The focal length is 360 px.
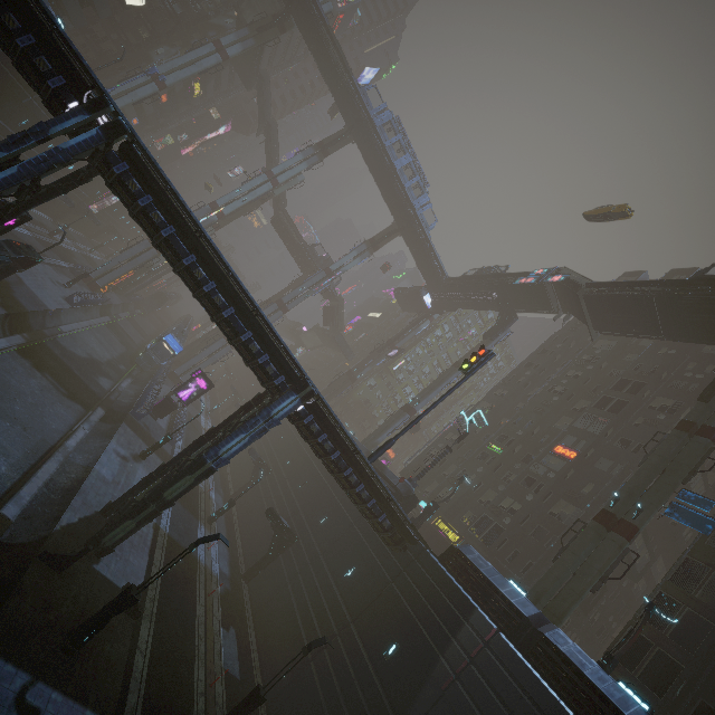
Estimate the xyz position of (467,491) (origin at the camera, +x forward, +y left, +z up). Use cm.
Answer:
(3638, -1120, -1358)

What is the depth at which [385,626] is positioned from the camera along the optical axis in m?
19.6

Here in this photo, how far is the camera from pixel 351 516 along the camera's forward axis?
2758 cm

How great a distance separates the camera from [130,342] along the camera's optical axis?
161ft

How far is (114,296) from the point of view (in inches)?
2122

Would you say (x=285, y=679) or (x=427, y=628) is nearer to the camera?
(x=427, y=628)

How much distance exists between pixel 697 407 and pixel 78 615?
36.6 metres

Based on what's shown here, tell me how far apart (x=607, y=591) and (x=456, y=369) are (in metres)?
26.0

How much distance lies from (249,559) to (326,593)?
32.8 feet

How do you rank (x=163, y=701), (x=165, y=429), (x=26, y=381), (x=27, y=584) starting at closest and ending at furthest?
1. (x=27, y=584)
2. (x=163, y=701)
3. (x=26, y=381)
4. (x=165, y=429)

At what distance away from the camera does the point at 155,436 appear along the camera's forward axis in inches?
1231

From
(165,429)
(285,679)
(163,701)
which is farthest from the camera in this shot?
(165,429)

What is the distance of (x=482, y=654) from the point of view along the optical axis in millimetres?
16172

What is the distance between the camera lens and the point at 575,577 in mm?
20594

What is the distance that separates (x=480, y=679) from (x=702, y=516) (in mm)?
16467

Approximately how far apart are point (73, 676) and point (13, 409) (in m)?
14.3

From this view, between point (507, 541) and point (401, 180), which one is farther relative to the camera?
point (401, 180)

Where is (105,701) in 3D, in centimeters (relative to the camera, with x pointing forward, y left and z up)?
(1190, 838, -1143)

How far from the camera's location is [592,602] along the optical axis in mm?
29500

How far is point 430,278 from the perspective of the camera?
59188 millimetres

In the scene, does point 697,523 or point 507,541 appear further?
point 507,541

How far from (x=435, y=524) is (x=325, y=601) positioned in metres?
17.1

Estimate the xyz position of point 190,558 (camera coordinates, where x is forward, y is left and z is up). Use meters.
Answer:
(22.72, 10.61, -12.74)
